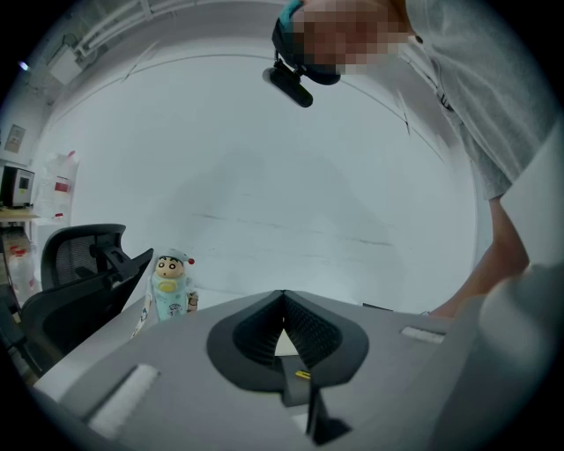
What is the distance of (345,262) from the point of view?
0.601m

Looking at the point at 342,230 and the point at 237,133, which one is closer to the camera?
the point at 237,133

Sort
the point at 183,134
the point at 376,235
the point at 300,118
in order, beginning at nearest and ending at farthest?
the point at 183,134
the point at 300,118
the point at 376,235

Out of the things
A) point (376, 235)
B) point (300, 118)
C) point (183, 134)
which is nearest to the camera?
point (183, 134)

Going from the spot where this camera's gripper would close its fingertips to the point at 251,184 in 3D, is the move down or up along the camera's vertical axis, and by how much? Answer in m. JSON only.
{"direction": "up", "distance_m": 0.215}

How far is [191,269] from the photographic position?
472mm

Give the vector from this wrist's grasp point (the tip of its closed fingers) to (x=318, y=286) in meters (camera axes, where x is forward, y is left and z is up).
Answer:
(0.465, -0.171, -0.236)

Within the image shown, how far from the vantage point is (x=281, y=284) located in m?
0.541

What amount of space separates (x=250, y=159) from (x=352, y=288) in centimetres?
80.0

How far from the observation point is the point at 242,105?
48.8 centimetres

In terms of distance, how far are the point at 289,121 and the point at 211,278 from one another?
0.779 metres

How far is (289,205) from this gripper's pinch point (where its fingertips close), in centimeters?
45.2

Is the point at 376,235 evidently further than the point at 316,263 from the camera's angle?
Yes

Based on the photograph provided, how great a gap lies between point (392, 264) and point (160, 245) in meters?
1.243

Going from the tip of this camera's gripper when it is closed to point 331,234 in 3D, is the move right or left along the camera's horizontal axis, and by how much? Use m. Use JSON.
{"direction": "right", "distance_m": 0.226}

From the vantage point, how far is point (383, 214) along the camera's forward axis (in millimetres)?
646

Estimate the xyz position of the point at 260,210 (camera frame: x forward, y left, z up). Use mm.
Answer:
(520, 79, 56)

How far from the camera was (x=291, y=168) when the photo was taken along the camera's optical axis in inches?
21.24

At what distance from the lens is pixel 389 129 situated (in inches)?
26.10

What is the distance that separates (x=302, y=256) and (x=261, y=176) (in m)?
0.378

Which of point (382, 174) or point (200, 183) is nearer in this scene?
point (200, 183)

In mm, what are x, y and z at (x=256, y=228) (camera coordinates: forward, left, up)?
(518, 92, -14)

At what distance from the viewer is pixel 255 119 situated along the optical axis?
19.77 inches

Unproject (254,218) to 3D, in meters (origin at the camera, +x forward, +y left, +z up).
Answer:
(0.516, 0.102, 0.028)

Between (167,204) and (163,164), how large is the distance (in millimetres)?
185

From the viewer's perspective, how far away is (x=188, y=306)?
0.261m

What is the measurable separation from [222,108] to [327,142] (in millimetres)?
526
